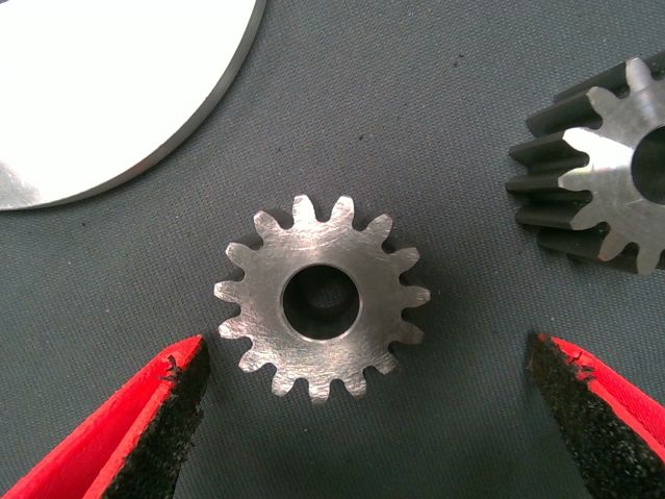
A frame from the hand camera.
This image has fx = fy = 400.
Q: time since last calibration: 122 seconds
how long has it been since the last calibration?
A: it's been 122 seconds since the last calibration.
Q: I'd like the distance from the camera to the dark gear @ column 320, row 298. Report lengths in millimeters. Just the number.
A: 99
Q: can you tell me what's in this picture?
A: a small metal gear sits on a dark grey surface between two red and black gripper fingers, with part of another gear on the right and part of a shiny flat round piece at the top left.
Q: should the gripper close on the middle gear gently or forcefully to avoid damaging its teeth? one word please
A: gently
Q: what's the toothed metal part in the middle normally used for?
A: transmitting rotation between parts
